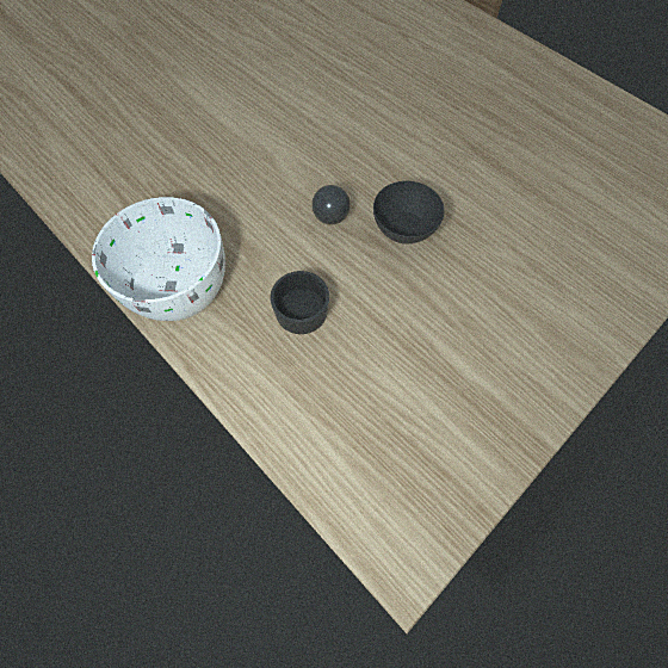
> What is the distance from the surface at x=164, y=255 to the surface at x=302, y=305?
Around 22 centimetres
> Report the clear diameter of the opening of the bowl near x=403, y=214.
Around 10 centimetres
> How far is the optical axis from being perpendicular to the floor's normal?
Around 65°
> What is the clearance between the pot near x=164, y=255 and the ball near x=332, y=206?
Around 14 centimetres
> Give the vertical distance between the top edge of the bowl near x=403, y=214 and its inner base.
Around 4 centimetres
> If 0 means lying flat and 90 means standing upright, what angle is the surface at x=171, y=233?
Around 72°
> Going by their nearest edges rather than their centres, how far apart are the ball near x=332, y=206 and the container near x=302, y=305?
Around 10 centimetres
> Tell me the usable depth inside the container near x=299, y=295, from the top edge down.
Around 4 centimetres
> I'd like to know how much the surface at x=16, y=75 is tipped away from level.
Around 0°
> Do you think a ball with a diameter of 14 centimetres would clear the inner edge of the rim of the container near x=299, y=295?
No
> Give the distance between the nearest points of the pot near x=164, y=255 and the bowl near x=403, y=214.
Around 21 centimetres
